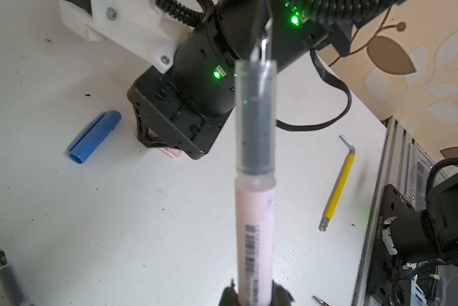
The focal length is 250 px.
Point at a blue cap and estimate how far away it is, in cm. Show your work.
Pixel: (105, 123)
Endpoints: (72, 159), (114, 111)
Size in the image = √((114 − 72)² + (159 − 111)²) = 64 px
True size ≈ 5.7 cm
Distance = focal length × true size ÷ size in the image = 250 × 5.7 ÷ 64 = 22.3 cm
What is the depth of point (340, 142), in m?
0.447
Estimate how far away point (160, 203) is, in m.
0.247
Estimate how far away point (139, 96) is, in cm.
16.5
